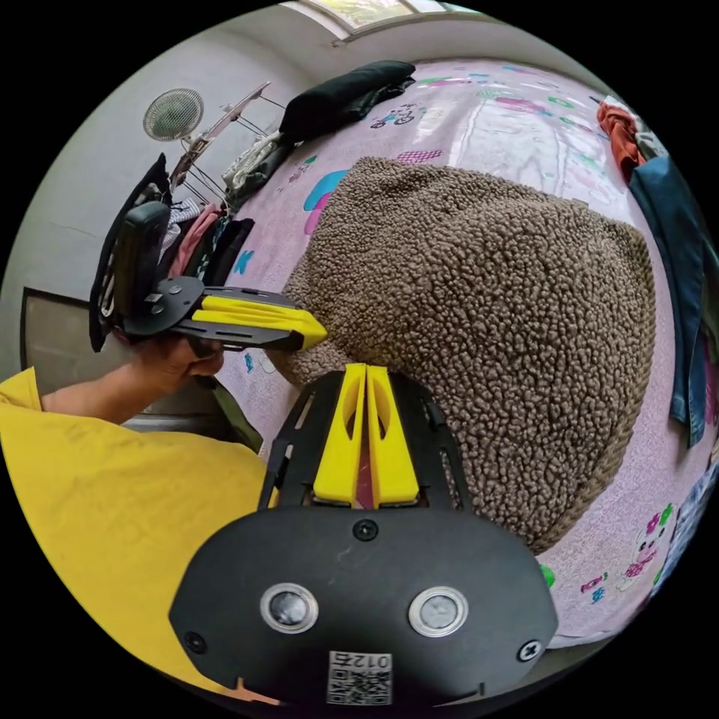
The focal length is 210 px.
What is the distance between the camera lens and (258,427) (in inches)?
14.03

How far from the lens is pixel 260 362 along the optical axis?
379 millimetres

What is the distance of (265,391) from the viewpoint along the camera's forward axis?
359mm

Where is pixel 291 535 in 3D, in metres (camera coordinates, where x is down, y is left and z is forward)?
(0.042, 0.017, 0.041)

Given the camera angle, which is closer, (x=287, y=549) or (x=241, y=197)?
(x=287, y=549)

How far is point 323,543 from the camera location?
40 mm

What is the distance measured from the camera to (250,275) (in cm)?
46.9

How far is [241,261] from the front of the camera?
521 millimetres

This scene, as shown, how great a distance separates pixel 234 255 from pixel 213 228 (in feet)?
0.371

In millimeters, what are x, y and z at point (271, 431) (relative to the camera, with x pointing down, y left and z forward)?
(110, 154, 335)

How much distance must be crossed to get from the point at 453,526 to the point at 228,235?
777mm

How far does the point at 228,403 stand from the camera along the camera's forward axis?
42.9 centimetres

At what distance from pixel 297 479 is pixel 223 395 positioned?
49.8cm

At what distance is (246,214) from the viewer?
2.055 feet

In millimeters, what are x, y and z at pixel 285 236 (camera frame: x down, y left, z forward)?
(-302, 174, 417)

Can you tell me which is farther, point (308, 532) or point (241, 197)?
point (241, 197)

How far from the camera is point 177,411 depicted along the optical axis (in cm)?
151.9

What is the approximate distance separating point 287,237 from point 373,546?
53.1cm

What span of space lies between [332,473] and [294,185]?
724mm

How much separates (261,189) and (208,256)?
42.4 cm
